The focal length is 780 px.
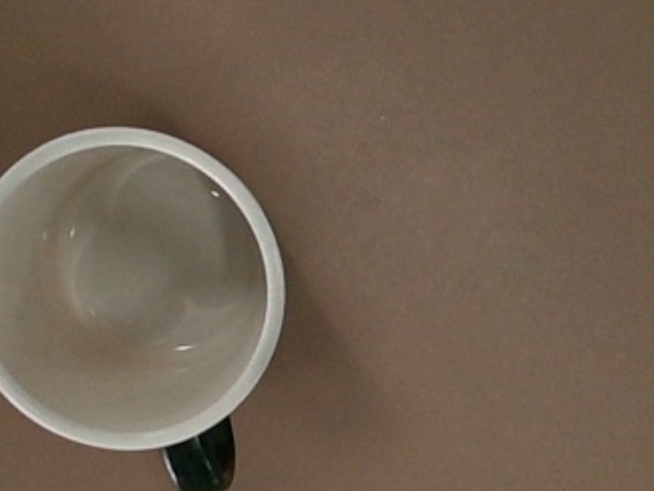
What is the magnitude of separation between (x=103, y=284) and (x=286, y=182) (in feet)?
0.276

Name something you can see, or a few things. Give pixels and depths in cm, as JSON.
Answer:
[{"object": "mug", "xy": [125, 288], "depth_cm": 31.0}]

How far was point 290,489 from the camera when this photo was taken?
0.322m

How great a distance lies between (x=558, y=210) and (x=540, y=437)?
0.310 feet

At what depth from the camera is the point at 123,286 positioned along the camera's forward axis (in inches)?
12.19

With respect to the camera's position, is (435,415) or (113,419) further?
(435,415)

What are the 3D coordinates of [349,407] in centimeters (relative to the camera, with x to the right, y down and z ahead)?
(0.9, 6.7, 32.0)

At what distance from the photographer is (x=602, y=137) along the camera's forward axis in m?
0.314

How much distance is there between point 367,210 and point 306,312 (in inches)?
1.88

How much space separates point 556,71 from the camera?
311 millimetres

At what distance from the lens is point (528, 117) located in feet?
1.024

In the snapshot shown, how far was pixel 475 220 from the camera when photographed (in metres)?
0.315

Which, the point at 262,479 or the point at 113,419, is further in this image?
the point at 262,479

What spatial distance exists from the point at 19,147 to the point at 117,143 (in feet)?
0.231

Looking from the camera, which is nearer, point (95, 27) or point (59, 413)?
point (59, 413)

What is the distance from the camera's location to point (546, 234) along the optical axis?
317 millimetres

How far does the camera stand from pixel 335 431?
0.321m

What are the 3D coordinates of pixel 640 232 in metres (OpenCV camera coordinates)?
(0.126, -0.005, 0.319)
